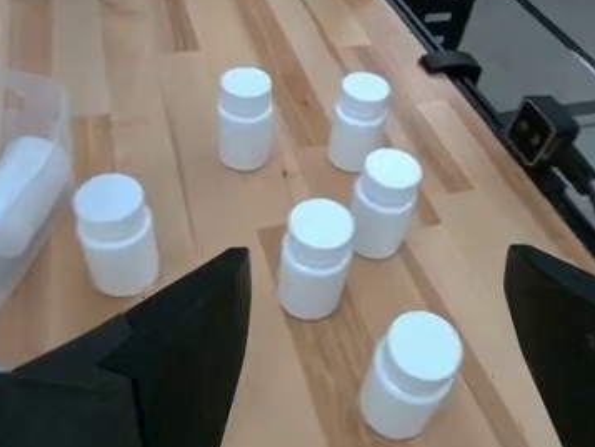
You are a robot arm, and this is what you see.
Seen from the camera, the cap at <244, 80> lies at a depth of 37.9 cm.
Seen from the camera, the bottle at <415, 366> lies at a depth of 24.4 cm.
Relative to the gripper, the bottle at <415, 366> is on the right.
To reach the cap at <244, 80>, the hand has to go left.
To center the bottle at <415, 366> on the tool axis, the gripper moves 2.6 cm to the right and 10.8 cm down.
